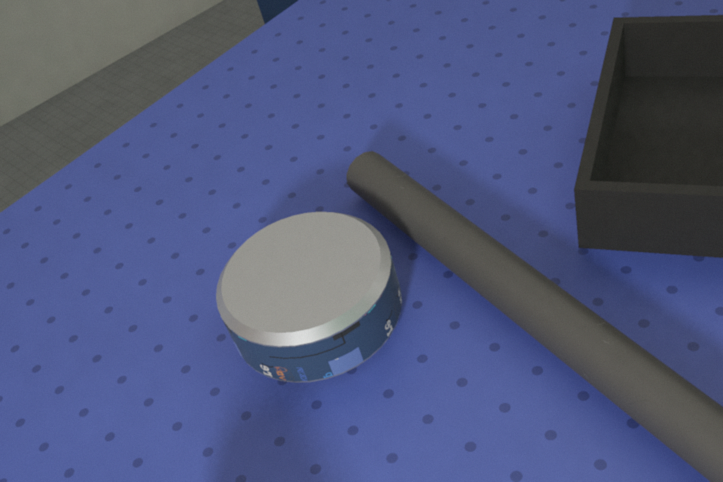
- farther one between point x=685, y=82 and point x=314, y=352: point x=685, y=82
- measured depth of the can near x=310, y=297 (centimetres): 40.4
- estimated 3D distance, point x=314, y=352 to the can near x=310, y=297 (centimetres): 2.5
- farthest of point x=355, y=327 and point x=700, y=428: point x=355, y=327
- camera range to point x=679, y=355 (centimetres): 38.1
